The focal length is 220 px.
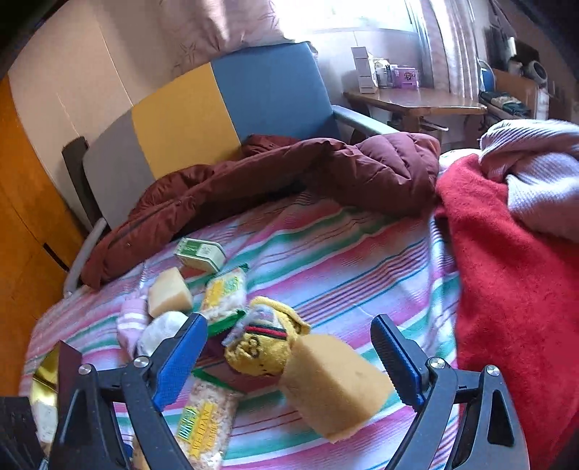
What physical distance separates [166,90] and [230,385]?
0.94 meters

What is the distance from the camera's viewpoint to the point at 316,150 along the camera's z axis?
0.852ft

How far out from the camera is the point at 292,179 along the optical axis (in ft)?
1.04

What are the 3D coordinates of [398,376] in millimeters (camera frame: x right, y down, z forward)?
(46, 51, 74)

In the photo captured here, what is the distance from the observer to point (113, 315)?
0.29 meters

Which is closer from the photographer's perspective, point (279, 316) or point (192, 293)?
point (279, 316)

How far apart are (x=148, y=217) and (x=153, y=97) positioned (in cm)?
65.4

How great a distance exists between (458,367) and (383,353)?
0.10 m

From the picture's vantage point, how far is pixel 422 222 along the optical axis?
0.24 m

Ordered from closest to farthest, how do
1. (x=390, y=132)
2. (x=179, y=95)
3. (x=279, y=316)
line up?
(x=279, y=316) → (x=390, y=132) → (x=179, y=95)

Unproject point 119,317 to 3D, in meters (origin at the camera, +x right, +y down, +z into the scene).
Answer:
(-0.224, 0.084, 0.223)

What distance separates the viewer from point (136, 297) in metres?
0.27

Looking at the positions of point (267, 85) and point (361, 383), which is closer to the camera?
point (361, 383)

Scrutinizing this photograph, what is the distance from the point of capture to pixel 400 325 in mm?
181

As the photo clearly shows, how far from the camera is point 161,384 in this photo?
6.1 cm

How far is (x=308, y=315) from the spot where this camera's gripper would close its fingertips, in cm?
9.4

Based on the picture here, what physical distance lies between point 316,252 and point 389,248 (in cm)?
8.8

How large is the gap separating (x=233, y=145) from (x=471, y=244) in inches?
30.95

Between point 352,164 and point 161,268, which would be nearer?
point 352,164

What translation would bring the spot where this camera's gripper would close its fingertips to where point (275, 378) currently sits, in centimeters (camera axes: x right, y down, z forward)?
(-1.3, 7.7, 5.2)

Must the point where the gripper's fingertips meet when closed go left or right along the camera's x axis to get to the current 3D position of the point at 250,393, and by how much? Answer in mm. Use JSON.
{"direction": "left", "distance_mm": 37}

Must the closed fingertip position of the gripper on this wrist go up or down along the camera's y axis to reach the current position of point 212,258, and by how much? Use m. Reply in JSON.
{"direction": "up", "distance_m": 0.030}

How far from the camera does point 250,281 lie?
0.26m

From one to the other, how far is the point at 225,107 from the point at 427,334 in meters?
0.85

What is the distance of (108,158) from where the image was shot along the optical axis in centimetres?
65.8

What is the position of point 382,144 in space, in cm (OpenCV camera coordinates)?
(14.1, -16.4, 28.4)

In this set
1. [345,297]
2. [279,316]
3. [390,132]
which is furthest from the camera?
[390,132]
